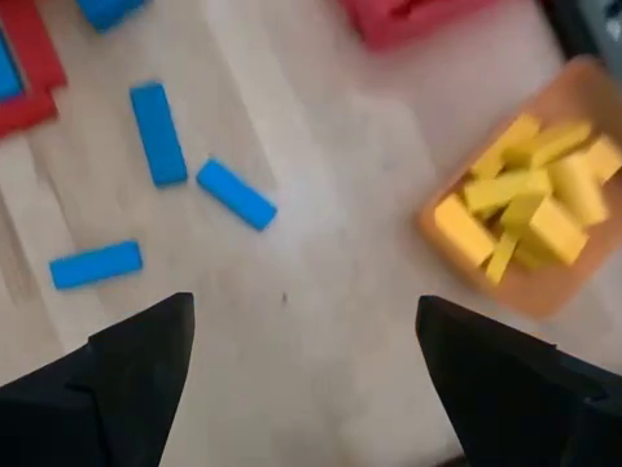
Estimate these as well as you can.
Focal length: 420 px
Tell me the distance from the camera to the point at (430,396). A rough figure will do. 38 cm
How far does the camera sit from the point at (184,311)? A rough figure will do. 9 cm
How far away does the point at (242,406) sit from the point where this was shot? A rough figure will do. 36 cm
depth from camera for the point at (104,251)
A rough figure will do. 35 cm
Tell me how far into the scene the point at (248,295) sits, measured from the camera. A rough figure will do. 37 cm
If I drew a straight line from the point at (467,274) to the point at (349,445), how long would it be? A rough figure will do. 19 cm
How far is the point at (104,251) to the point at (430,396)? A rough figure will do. 32 cm
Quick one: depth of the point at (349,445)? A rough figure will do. 37 cm
